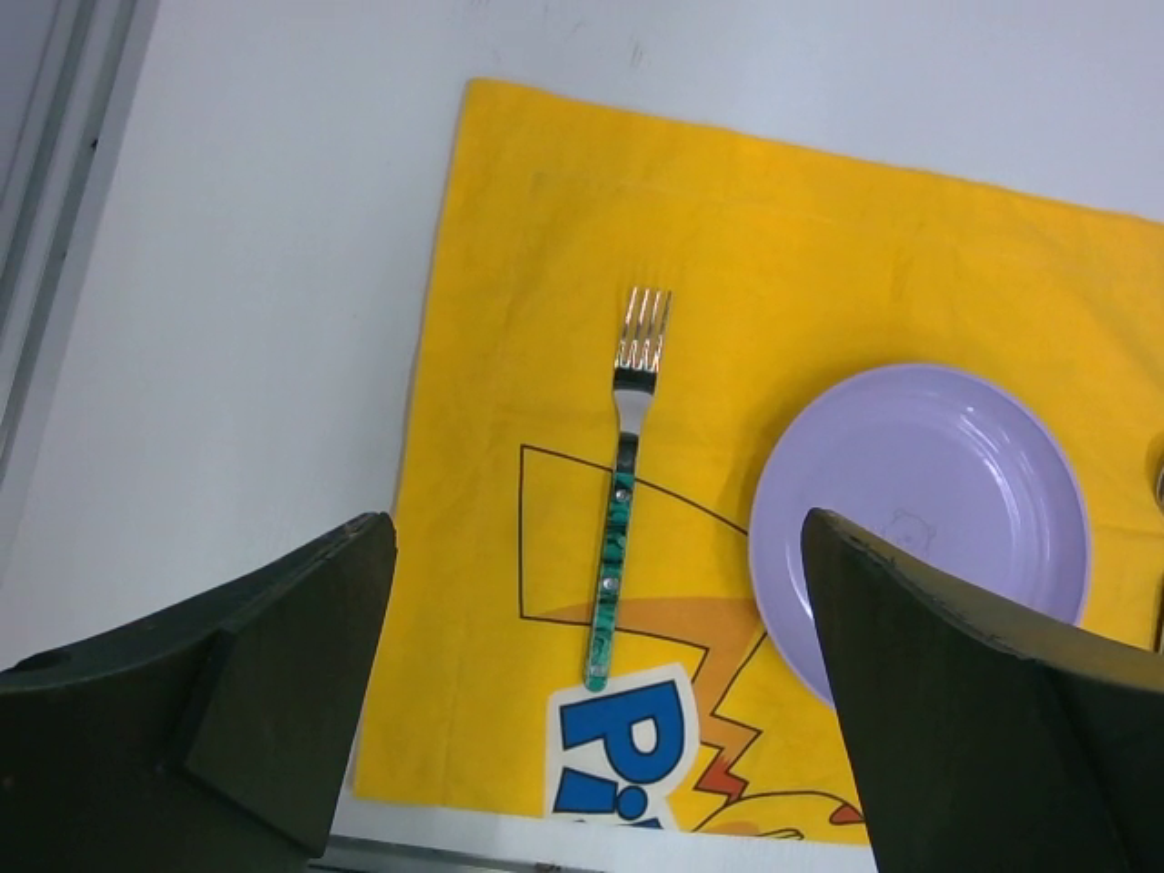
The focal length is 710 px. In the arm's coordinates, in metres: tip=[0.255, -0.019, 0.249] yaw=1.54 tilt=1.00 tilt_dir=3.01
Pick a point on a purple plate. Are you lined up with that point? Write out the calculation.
Purple plate: pixel (923, 453)
Spot straight below the gripper: (533, 525)
Error right in the image: about 0.220 m
Error up in the image: about 0.040 m
Image right, in the arm's axes = (cos(yaw), sin(yaw)) = (cos(1.54), sin(1.54)) = (0.031, 1.000)
Image up, in the arm's axes = (-sin(yaw), cos(yaw)) = (-1.000, 0.031)
Move = error right * image right + error up * image up = 0.220 * (0.031, 1.000) + 0.040 * (-1.000, 0.031) = (-0.033, 0.221) m
Target = tip + move = (0.255, -0.019) + (-0.033, 0.221) = (0.222, 0.202) m
Length of the move = sqrt((-0.033)^2 + 0.221^2) = 0.223 m
Lined up (within 0.02 m)? 0.223 >= 0.02, so no
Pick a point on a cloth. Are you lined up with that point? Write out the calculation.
Cloth: pixel (819, 268)
Spot straight below the gripper: (533, 525)
Error right in the image: about 0.162 m
Error up in the image: about 0.146 m
Image right, in the arm's axes = (cos(yaw), sin(yaw)) = (cos(1.54), sin(1.54)) = (0.031, 1.000)
Image up, in the arm's axes = (-sin(yaw), cos(yaw)) = (-1.000, 0.031)
Move = error right * image right + error up * image up = 0.162 * (0.031, 1.000) + 0.146 * (-1.000, 0.031) = (-0.141, 0.167) m
Target = tip + move = (0.255, -0.019) + (-0.141, 0.167) = (0.114, 0.148) m
Length of the move = sqrt((-0.141)^2 + 0.167^2) = 0.219 m
Lined up (within 0.02 m)? 0.219 >= 0.02, so no
